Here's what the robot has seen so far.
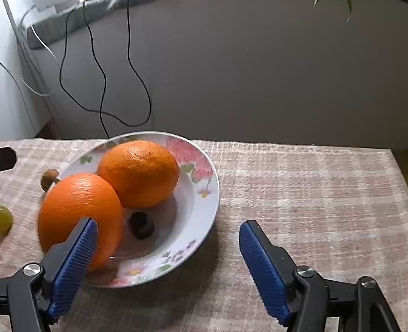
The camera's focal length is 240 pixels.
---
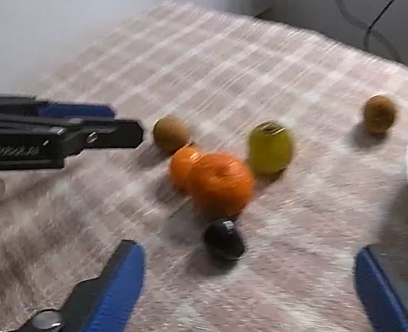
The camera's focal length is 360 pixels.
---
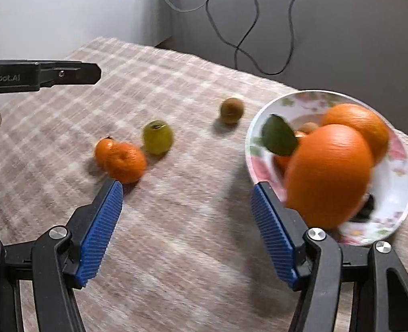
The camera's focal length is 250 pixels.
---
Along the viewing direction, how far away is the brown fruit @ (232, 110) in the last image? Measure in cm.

26.2 cm

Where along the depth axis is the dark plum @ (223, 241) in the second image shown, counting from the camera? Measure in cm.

19.3 cm

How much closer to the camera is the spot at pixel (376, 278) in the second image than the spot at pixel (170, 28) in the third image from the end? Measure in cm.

36.5 cm

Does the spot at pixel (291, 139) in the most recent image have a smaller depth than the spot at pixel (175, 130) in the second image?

yes

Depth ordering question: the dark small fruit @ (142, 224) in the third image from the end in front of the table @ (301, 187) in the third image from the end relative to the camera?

yes

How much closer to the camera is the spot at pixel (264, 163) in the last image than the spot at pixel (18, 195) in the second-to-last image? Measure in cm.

5.7 cm

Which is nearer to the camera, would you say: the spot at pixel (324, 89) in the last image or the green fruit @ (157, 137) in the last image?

the green fruit @ (157, 137) in the last image

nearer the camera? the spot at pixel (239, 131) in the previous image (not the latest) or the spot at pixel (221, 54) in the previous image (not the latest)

the spot at pixel (239, 131) in the previous image (not the latest)

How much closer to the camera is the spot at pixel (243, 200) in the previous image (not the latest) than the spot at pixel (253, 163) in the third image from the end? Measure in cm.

5.7 cm

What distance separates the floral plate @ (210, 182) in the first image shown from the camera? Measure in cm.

21.2 cm

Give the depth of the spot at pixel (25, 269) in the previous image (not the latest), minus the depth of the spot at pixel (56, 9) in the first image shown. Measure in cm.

-23.3 cm

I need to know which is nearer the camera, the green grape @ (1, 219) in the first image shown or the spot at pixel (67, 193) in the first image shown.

the spot at pixel (67, 193) in the first image shown

